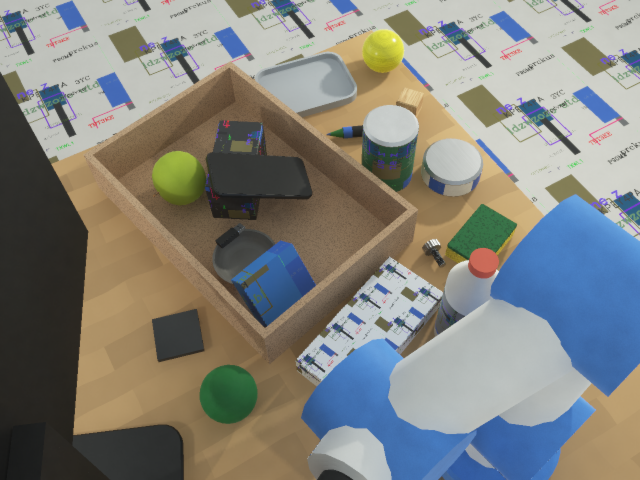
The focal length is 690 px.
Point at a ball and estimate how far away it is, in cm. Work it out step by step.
Position in the image: (383, 51)
Edge pixels: (368, 36), (397, 65)
Apparent span = √((397 - 368)² + (65 - 36)²) = 41 px
Physical span ≈ 6.4 cm
Depth = focal length × physical span / apparent span = 690 × 6.4 / 41 = 107.7 cm
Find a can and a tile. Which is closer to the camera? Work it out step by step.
Can: at (451, 167), depth ≈ 96.9 cm
Tile: at (177, 335), depth ≈ 86.9 cm
Comparison: 86.9 < 96.9
Answer: tile
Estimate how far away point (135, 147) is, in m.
0.99
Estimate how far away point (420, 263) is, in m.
0.93
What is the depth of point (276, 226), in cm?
96.1
